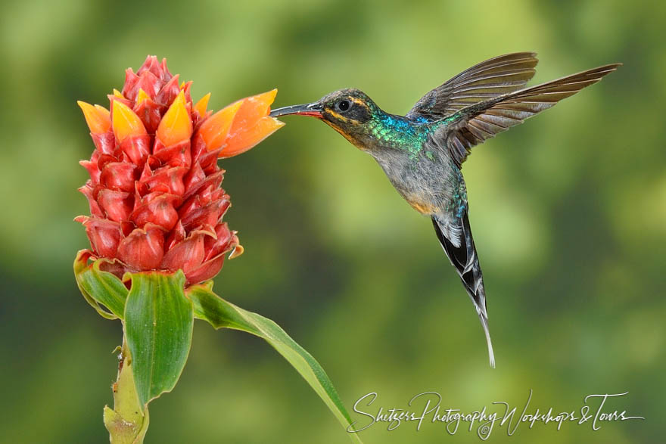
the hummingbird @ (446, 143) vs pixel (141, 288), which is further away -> The hummingbird @ (446, 143) is the farther one.
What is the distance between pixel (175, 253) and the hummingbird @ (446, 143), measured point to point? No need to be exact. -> 0.14 m
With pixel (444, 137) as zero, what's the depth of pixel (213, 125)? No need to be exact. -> Depth difference is -0.09 m.
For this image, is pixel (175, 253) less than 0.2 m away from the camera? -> no
